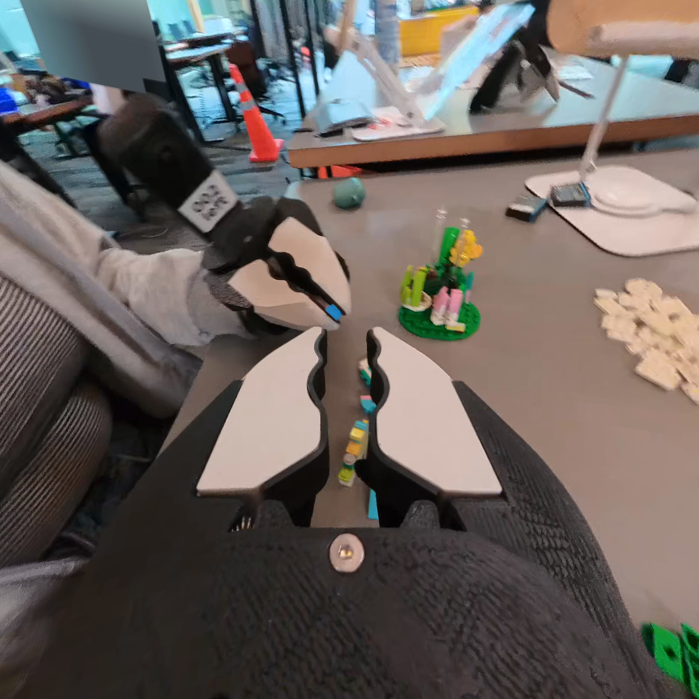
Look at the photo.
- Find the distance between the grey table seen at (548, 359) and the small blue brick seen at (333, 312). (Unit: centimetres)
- 20.6 centimeters
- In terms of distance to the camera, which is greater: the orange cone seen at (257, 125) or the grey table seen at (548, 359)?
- the orange cone
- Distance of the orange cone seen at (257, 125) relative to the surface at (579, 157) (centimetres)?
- 304.6 centimeters
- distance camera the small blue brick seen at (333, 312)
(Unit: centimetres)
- 15.7 centimeters
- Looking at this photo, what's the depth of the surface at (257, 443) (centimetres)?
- 7.4 centimeters
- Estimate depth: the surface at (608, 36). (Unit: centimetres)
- 30.8 centimeters
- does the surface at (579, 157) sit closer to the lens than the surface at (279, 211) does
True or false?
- false
